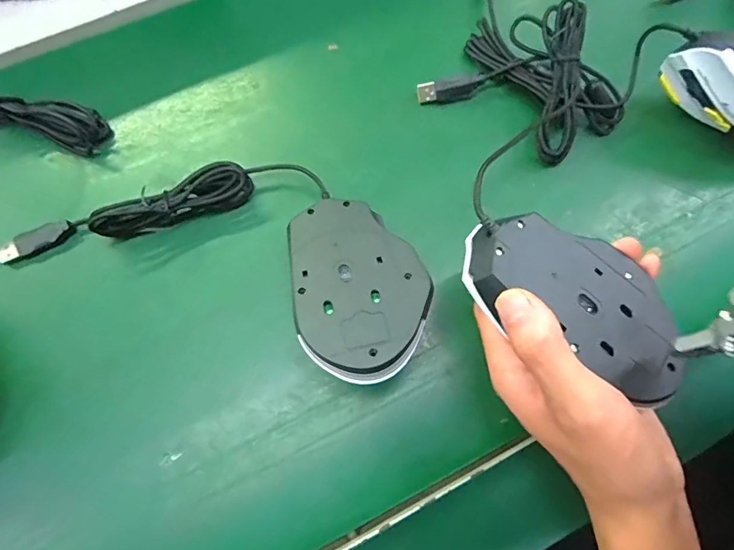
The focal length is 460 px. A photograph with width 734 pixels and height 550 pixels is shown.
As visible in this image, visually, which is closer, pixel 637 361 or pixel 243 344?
pixel 637 361

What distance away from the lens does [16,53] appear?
0.370 metres

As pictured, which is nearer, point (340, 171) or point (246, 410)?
point (246, 410)

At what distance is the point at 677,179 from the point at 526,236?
7.05 inches

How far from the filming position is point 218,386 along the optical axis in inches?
11.17

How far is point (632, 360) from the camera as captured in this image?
211 millimetres

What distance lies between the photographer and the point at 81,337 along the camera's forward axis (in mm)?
304

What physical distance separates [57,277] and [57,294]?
0.039 feet

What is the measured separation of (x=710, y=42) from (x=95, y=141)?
402 mm

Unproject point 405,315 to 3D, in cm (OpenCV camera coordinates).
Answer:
(2.0, 2.2, 24.0)

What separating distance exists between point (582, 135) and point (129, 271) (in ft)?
1.088

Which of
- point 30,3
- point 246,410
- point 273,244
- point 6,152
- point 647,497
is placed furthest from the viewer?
point 30,3

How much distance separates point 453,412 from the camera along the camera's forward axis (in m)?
0.269

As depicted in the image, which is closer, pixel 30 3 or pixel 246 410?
pixel 246 410

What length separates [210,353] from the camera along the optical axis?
29.1cm

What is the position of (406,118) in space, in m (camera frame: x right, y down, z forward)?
(0.029, -0.114, 0.338)

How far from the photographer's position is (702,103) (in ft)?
0.996

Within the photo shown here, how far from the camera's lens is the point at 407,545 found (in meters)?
0.241

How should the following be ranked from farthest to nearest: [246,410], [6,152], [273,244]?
[6,152] > [273,244] > [246,410]

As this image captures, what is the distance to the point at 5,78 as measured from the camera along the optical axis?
0.359 metres

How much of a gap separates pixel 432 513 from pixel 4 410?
0.884ft

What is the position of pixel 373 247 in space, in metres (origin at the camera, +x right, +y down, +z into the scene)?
(0.004, -0.016, 0.265)

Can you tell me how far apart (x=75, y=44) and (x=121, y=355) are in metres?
0.252
